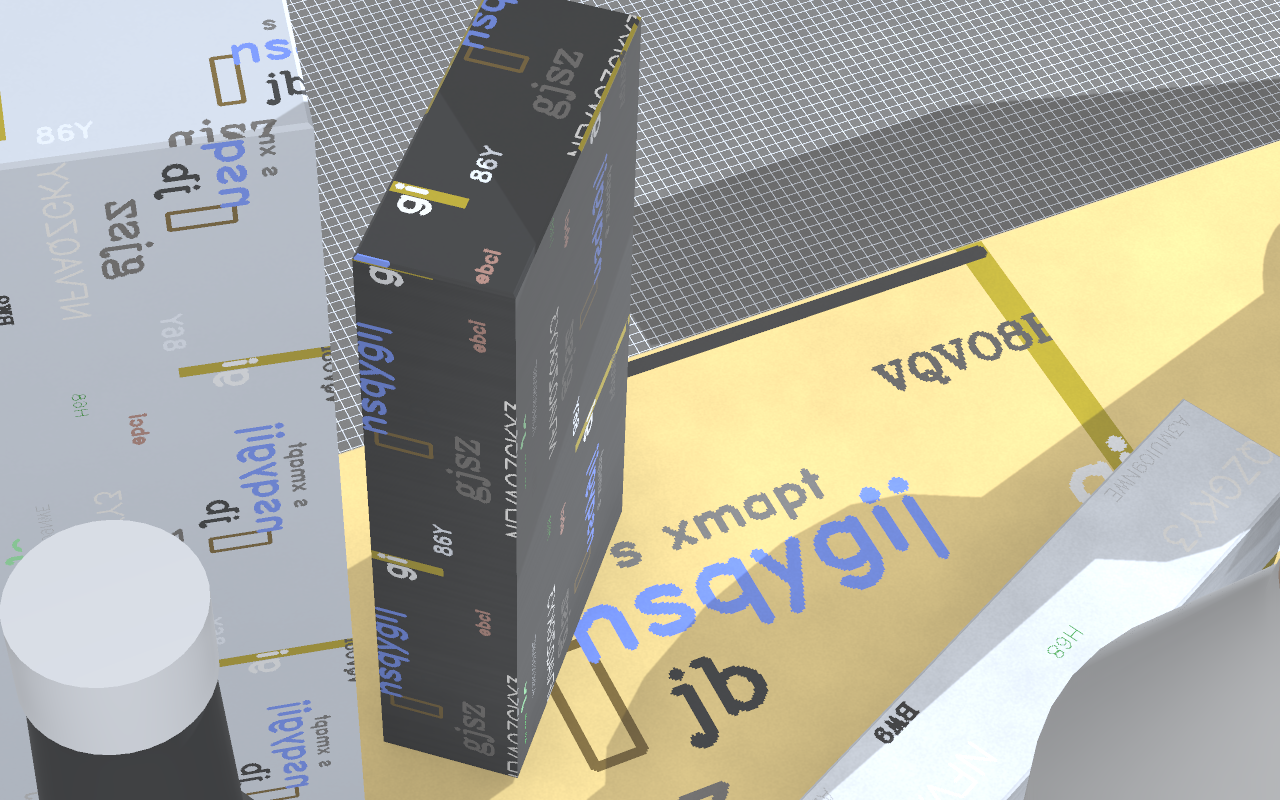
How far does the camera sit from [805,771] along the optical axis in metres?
0.77

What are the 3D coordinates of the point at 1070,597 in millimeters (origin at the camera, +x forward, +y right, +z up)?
(758, 109, -50)

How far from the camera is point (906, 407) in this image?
854mm

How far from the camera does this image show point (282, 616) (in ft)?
2.01

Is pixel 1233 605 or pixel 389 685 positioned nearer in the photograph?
pixel 1233 605

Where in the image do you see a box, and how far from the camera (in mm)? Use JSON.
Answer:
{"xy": [498, 372], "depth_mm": 649}

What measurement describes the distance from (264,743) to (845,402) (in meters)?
0.26

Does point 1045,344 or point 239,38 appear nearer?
point 239,38

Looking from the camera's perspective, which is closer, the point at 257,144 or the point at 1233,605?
the point at 1233,605

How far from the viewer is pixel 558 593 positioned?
0.76 meters

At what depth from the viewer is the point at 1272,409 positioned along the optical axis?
85.8 cm

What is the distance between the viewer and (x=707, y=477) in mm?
836

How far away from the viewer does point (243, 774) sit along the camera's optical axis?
65.4 cm

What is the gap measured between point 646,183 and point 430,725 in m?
1.38

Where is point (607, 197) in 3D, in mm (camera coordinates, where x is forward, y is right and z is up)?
(699, -8, 47)

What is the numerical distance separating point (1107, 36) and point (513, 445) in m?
1.64

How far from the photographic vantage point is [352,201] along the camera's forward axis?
82.76 inches

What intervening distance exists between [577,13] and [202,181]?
188 millimetres
